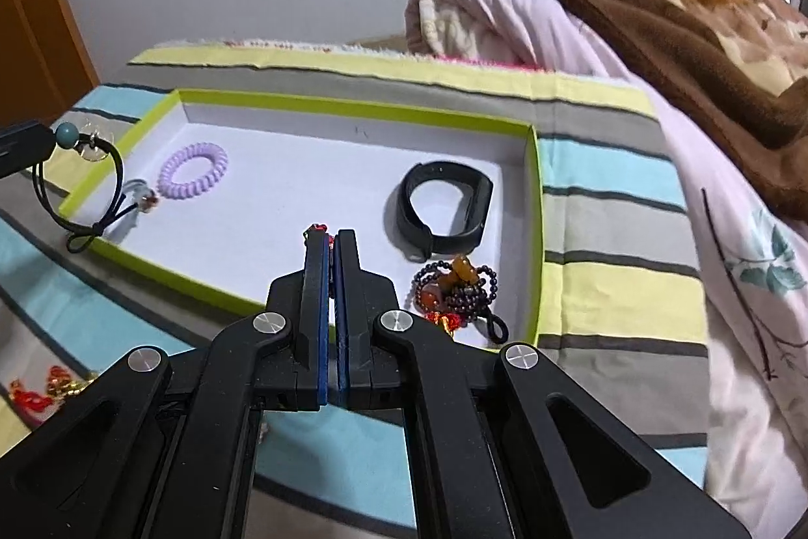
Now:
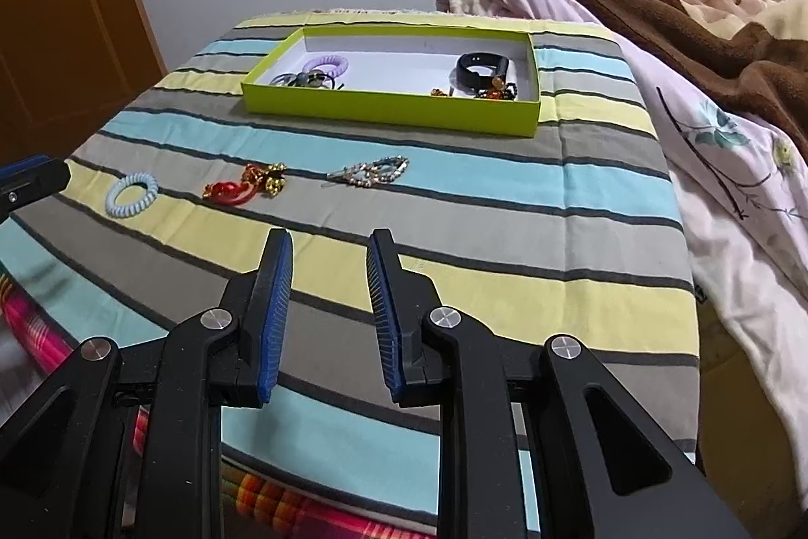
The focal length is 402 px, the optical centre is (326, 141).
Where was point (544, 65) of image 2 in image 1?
[553, 180]
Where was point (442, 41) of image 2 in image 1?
[384, 128]
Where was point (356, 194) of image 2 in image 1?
hidden
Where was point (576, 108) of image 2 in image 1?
[595, 303]
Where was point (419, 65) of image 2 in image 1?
[342, 175]
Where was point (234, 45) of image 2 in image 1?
[115, 95]
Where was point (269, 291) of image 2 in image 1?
on the gripper
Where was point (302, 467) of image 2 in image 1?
out of view
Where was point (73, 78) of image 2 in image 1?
[7, 90]
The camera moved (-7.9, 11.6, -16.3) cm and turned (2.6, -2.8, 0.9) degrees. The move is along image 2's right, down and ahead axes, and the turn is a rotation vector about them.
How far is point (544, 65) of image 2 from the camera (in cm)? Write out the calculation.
Match in image 1: (553, 180)
Lens distortion: too large to triangulate
Estimated depth ≈ 38.3 cm
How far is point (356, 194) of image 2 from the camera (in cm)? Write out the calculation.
Match in image 1: hidden, so can't triangulate
Estimated depth ≈ 28.6 cm
